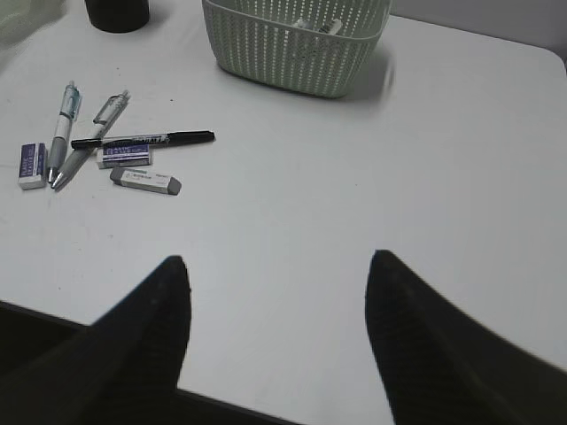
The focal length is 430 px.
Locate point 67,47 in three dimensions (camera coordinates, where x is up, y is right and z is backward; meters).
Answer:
(0.183, -0.267, -0.538)

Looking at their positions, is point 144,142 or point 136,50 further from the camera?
point 136,50

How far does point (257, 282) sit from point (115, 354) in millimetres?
300

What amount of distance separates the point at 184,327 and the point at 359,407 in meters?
0.25

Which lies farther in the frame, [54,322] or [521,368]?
[54,322]

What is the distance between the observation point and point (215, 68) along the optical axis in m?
0.54

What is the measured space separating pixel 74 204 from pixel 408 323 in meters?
0.38

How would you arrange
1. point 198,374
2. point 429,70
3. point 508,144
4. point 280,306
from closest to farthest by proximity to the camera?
1. point 198,374
2. point 280,306
3. point 508,144
4. point 429,70

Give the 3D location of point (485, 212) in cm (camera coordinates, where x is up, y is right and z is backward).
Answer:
(-1.7, 20.1, -44.0)

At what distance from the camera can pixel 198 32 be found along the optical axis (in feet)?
1.92

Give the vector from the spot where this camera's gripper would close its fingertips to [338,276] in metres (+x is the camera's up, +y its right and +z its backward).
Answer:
(-0.045, 0.048, -0.258)

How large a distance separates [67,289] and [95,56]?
311 mm

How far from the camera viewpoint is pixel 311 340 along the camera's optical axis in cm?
34.3

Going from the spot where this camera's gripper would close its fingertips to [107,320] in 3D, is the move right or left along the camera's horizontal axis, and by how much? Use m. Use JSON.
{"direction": "left", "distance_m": 0.033}

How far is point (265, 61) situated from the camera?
0.49 meters

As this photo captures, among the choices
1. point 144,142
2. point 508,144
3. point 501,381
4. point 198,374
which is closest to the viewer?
point 501,381

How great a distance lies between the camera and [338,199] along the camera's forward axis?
1.418 feet

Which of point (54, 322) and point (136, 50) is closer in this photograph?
point (54, 322)

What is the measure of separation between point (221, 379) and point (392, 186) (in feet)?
0.82

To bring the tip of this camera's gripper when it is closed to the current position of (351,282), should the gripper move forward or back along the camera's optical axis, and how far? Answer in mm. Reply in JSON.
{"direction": "forward", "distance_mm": 256}

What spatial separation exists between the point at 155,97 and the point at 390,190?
28.2 centimetres

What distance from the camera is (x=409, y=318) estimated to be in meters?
0.09

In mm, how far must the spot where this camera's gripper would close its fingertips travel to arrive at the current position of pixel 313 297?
252

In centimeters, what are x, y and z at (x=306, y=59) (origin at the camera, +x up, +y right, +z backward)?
(14.9, 2.3, -47.7)

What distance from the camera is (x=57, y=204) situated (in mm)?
398

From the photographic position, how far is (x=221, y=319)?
346mm

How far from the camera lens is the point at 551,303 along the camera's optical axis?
1.260ft
